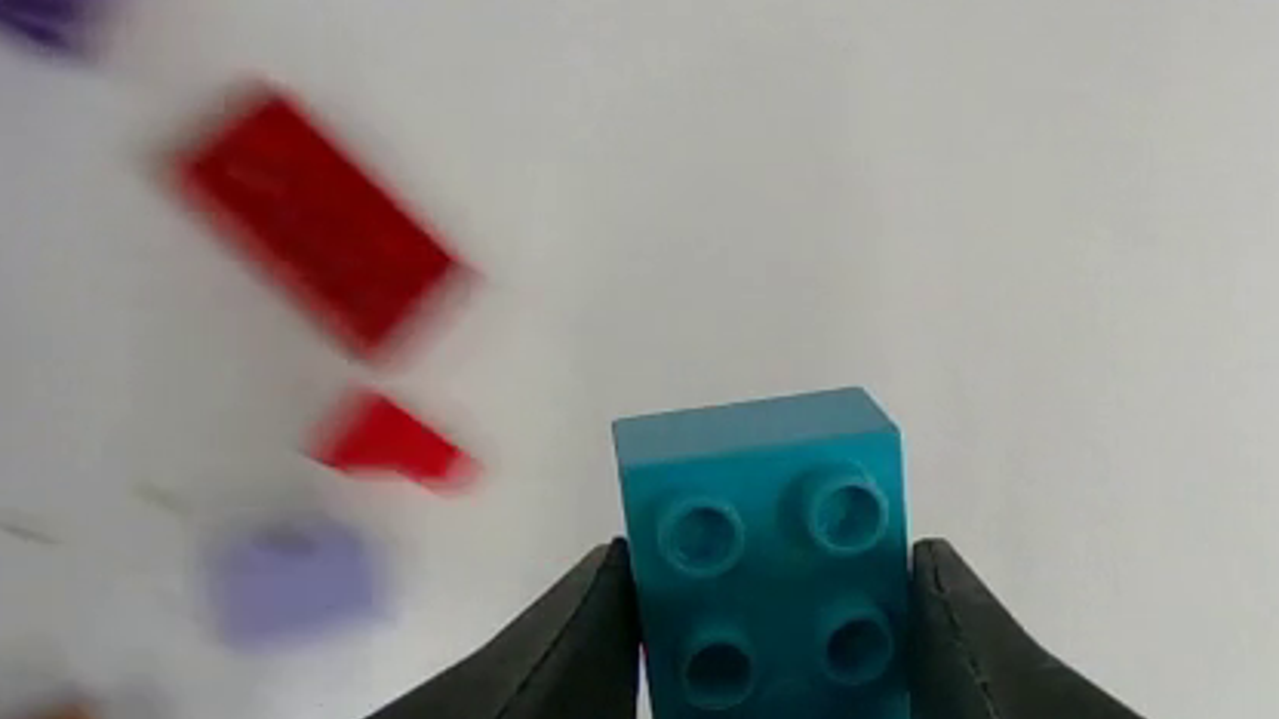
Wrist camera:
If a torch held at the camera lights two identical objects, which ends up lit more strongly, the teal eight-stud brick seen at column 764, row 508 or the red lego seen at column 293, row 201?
The teal eight-stud brick
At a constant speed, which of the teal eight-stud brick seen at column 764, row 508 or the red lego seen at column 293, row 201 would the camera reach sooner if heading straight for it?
The teal eight-stud brick
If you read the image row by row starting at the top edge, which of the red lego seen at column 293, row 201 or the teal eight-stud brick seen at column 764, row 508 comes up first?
The red lego
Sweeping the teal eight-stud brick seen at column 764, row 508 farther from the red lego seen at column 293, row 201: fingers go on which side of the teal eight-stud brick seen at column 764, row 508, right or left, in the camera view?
Left
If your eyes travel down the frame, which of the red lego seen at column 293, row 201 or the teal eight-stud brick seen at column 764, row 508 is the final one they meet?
The teal eight-stud brick
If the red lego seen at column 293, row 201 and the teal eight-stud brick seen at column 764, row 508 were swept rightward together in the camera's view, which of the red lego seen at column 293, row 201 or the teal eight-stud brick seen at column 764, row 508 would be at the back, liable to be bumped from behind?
The red lego
